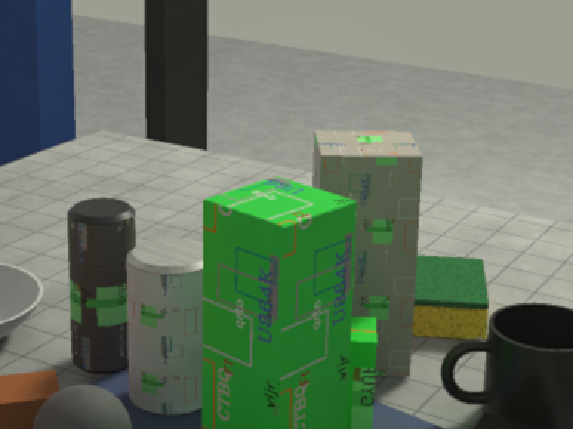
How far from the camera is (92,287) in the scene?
0.976 m

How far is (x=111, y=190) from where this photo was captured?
1.437 meters

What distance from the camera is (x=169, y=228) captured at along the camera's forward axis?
132.5cm

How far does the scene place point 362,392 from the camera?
2.989 feet

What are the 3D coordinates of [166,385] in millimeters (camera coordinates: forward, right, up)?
(931, -89, -126)

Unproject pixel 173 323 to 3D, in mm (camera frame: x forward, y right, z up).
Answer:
(914, -82, -79)

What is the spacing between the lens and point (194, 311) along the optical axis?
91.7 centimetres

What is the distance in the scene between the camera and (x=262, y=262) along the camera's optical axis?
73.6cm

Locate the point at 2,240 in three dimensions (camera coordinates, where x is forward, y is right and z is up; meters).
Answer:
(1.282, -0.290, -0.026)

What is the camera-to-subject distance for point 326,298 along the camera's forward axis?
2.508 ft

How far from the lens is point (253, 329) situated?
2.479ft

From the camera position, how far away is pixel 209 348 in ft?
2.588
